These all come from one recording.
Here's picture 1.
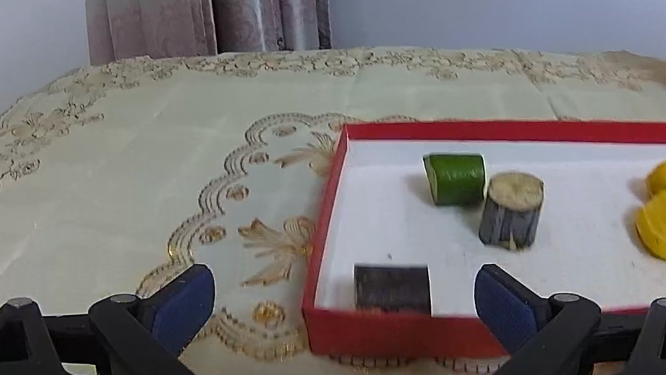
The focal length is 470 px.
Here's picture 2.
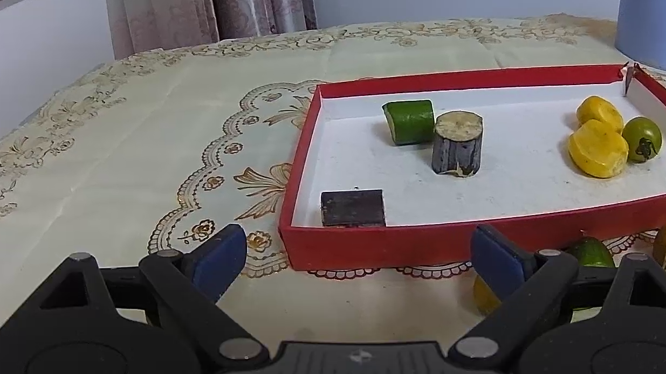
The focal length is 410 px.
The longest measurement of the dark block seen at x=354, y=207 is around 3 centimeters.
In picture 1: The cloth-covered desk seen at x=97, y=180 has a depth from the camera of 36 centimeters.
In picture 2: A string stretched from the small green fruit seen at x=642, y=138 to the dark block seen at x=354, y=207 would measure 22 centimeters.
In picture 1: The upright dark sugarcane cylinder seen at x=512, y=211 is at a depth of 25 centimeters.
